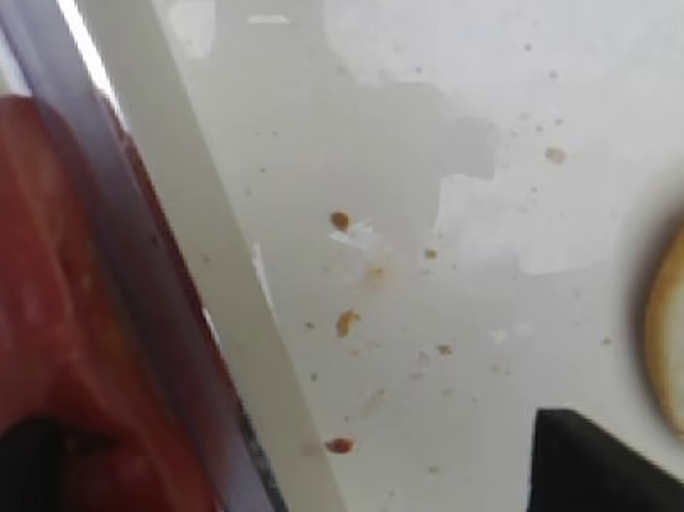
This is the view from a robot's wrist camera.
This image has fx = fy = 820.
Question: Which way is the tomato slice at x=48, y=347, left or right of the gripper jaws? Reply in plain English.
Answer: Looks like left.

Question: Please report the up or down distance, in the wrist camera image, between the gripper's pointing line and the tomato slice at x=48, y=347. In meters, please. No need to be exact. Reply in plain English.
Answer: Just 0.02 metres up.

